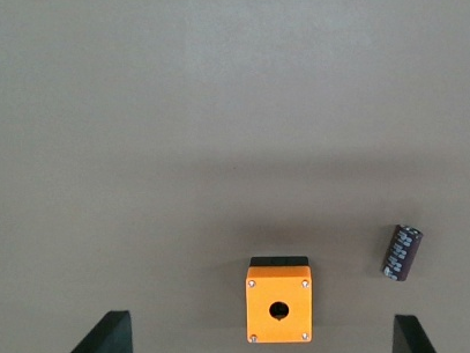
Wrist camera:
Give the depth of the point at (403, 251) relative to the camera. A rough figure will do. Say it as you would aloud.
=> Five hundred nineteen millimetres
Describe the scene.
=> A plain grey surface fills most of the view. Near the bottom sits an orange and black box with a round hole in its face and screws at its corners, and to its right lies a small dark cylinder with light markings. Two dark gripper fingers show at the bottom edge.
Is the point at (403, 251) on the left or right of the gripper as seen in the photo?
=> Right
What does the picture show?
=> It shows an orange box with a round hole and a small dark cylinder on a grey surface, with two dark gripper fingers at the bottom edge.
